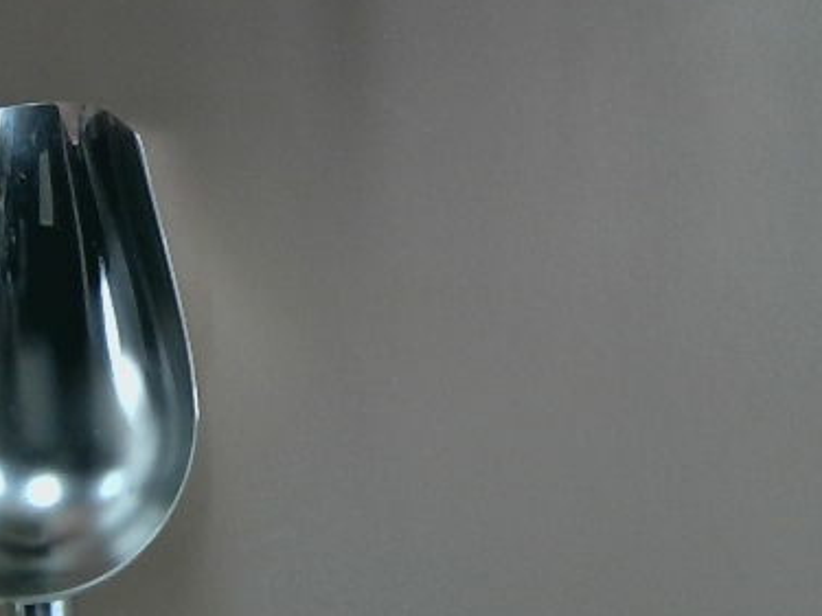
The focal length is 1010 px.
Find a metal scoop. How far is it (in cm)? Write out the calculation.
Pixel: (29, 400)
Edge pixels: (0, 602), (75, 108)
Size in the image = sqrt((75 - 0)**2 + (602 - 108)**2) = 500 px
True size ~ 14.8 cm
Depth = focal length * true size / size in the image = 1010 * 14.8 / 500 = 29.9 cm
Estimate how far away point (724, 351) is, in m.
0.35
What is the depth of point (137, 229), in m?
0.31
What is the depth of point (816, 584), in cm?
35.0
